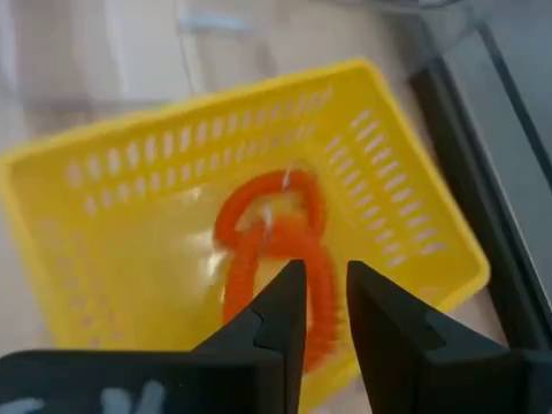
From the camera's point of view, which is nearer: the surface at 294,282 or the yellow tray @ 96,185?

the surface at 294,282

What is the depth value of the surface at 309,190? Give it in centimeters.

18.5 cm

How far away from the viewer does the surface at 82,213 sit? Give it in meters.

0.154 m

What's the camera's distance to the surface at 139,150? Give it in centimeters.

14.1 cm

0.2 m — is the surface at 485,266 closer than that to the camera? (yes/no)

yes

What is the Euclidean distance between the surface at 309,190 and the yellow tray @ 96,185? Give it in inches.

3.7 in

